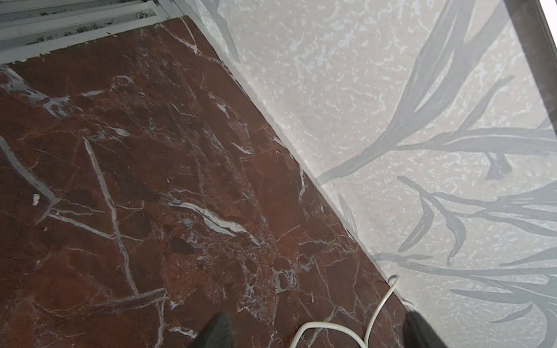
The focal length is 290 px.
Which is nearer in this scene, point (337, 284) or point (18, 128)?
point (18, 128)

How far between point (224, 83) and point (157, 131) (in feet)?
0.46

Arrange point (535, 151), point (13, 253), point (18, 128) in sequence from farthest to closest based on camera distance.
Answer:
point (535, 151), point (18, 128), point (13, 253)

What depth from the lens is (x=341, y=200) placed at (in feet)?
1.85

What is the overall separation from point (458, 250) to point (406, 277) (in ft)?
0.43

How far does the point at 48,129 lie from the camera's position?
281mm

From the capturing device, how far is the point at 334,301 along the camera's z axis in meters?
0.45

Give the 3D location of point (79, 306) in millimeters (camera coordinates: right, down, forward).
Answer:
(-150, 95, 254)

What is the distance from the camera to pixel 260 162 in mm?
444

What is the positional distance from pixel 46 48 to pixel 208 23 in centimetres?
23.2

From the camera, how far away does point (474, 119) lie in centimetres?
38.6

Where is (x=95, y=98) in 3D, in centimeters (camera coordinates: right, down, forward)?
(-17.7, -7.1, 31.6)

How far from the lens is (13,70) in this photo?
279mm

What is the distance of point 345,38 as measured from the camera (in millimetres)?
405

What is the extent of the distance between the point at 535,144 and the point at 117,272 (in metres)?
0.52

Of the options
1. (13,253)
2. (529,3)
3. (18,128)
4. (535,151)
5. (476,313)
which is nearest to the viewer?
(13,253)

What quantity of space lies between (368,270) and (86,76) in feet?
1.65

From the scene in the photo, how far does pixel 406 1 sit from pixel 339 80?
0.446 feet

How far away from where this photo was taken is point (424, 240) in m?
0.54

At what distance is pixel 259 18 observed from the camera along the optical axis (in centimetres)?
44.4

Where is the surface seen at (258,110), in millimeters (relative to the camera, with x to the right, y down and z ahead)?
(-28, -97, 481)

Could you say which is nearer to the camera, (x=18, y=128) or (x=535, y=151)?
(x=18, y=128)
